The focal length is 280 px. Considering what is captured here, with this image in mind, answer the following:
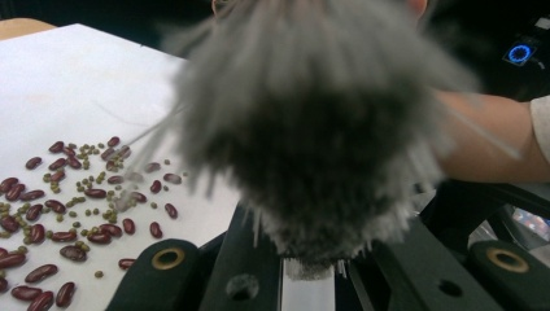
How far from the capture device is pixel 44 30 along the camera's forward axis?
50.4 cm

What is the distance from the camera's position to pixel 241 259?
0.199 feet

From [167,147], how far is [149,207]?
88mm

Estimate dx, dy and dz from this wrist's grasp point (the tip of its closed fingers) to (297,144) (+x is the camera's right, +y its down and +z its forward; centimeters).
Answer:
(-0.6, -0.4, -6.4)

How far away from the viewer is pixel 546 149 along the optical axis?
0.842ft

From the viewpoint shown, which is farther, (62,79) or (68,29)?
(68,29)

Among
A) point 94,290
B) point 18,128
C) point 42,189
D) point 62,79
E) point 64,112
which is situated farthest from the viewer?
point 62,79

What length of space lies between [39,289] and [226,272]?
188 millimetres

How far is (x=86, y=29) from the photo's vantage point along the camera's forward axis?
513mm

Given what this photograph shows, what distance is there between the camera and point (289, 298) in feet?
0.697

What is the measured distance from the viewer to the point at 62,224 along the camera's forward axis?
212 mm

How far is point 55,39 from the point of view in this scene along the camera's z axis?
0.448 metres

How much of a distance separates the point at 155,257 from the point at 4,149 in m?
0.290

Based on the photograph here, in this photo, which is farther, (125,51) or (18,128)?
(125,51)

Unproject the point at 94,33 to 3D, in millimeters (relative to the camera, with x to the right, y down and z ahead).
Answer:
(-329, -223, 508)

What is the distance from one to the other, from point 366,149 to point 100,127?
337 mm

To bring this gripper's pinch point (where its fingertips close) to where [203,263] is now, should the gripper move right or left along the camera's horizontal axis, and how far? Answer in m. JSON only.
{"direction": "left", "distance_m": 0.027}

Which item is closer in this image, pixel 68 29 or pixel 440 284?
pixel 440 284

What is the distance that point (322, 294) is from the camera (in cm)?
22.2

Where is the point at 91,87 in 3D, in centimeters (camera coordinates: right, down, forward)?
(-24.1, -9.0, 36.8)

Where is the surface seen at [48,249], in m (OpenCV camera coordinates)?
(-0.158, 0.066, 0.195)

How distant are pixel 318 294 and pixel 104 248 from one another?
16.6 cm

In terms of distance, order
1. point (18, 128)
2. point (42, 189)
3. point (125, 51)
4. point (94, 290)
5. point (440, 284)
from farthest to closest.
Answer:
point (125, 51) > point (18, 128) > point (42, 189) > point (94, 290) > point (440, 284)

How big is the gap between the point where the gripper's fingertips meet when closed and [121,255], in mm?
170

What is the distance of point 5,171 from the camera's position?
235 millimetres

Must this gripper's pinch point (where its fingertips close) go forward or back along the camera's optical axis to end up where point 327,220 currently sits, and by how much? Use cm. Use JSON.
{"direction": "back", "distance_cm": 5.6}

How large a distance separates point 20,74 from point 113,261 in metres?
0.307
